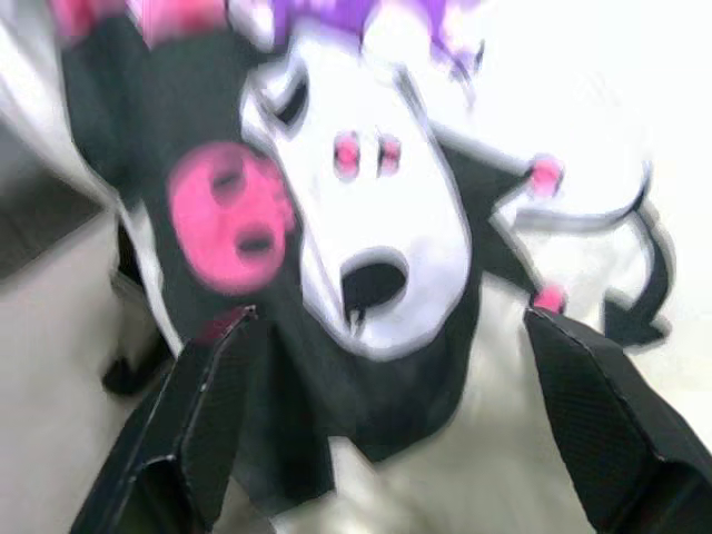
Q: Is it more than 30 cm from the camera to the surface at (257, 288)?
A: no
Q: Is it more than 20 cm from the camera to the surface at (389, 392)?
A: no
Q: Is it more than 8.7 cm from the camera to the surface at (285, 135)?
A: yes
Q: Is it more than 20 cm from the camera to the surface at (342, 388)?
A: no
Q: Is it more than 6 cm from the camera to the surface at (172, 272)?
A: yes
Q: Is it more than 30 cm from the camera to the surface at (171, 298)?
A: no
